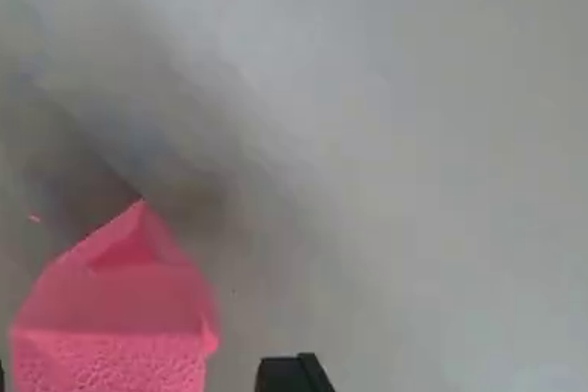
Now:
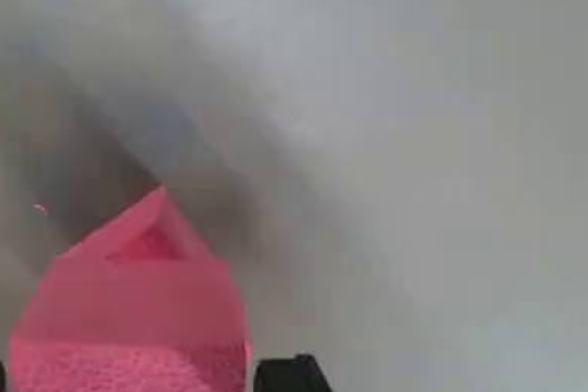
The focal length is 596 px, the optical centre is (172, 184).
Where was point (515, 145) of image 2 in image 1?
[452, 161]
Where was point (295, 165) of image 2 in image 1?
[258, 177]
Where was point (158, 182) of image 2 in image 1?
[138, 193]
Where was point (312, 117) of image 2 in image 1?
[273, 135]
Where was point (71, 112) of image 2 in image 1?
[59, 128]
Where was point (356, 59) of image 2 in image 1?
[312, 84]
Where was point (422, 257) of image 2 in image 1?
[372, 260]
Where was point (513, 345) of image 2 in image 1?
[453, 339]
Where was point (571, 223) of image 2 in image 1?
[502, 231]
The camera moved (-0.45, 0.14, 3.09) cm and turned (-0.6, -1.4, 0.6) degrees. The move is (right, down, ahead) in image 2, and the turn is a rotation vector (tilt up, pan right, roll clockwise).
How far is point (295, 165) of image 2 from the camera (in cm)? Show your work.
Same point in image 1: (258, 177)
Lens distortion: small
Corrected for the turn = (258, 177) rotated by (0.6, 1.4, -0.6) degrees = (273, 170)
Disparity in x = 273 - 295 = -22 px
Pixels from centre = 273 - 172 = 101 px
Depth = (focal length * move right - pixels from centre * move ahead) / disparity = (596 * (-0.45) - 101 * 3.09) / (-22) = (-268.2 - 312.09) / (-22) = -580.29 / (-22) = 26.4 cm
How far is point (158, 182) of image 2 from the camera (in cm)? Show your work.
Same point in image 1: (138, 193)
Lens distortion: small
Corrected for the turn = (138, 193) rotated by (0.6, 1.4, -0.6) degrees = (153, 187)
Disparity in x = 153 - 158 = -5 px, too small to triangulate
Depth ≈ 26.2 cm
